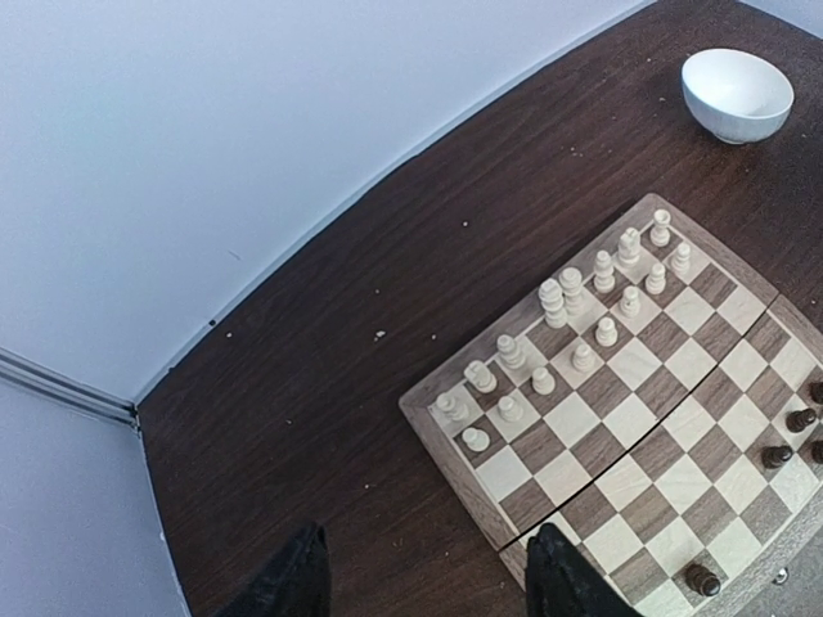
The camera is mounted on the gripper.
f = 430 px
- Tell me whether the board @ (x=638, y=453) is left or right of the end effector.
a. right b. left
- a. right
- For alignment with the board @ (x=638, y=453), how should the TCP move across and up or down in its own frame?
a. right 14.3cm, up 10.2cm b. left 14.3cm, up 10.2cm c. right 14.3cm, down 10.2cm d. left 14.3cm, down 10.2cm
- c. right 14.3cm, down 10.2cm
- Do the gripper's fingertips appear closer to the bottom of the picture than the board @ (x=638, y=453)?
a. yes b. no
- a. yes
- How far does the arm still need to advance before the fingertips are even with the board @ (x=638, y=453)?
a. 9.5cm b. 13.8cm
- b. 13.8cm
